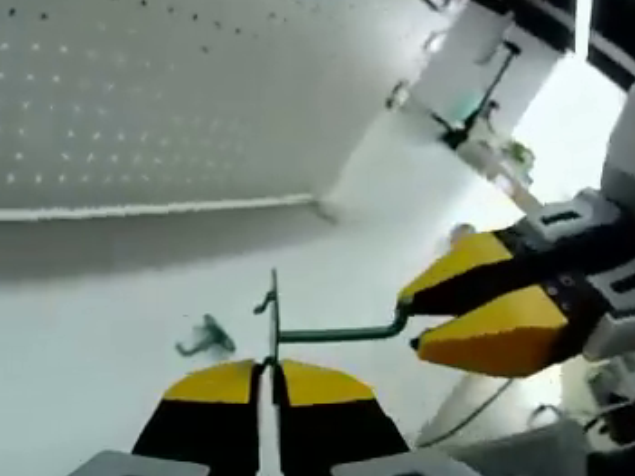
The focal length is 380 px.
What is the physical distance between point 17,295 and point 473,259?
0.328 m

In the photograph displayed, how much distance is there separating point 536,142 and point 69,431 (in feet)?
18.354

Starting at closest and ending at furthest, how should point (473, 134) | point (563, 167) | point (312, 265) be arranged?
point (312, 265)
point (473, 134)
point (563, 167)

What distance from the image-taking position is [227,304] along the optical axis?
38.7cm

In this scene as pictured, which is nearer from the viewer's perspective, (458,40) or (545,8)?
(545,8)

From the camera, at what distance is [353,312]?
0.493 metres

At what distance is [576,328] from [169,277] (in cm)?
35.4

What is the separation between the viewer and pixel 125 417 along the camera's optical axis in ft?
0.797

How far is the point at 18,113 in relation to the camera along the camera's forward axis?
0.228 m

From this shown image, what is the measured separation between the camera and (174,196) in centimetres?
43.0

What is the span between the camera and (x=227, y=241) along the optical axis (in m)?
0.463

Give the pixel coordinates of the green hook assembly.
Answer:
(317,335)

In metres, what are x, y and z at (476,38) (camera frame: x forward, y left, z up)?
(4.342, -2.238, 2.528)

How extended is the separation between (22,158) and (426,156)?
4.644 ft

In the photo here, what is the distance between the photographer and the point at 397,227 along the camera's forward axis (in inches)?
30.33

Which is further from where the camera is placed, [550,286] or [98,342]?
[98,342]

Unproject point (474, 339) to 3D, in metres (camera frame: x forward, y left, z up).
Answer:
(0.108, -0.048, -0.032)

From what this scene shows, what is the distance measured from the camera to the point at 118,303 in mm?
312
